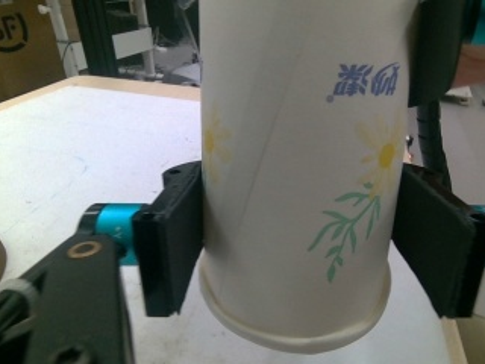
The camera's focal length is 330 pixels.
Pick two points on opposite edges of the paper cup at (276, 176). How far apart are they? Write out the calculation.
Physical size ≈ 4.8 cm
Opposite edges: (205, 176), (397, 176)
Size in pixels = 397 − 205 = 192 px
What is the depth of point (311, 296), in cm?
8.2
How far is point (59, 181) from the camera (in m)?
0.296
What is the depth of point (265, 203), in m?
0.076
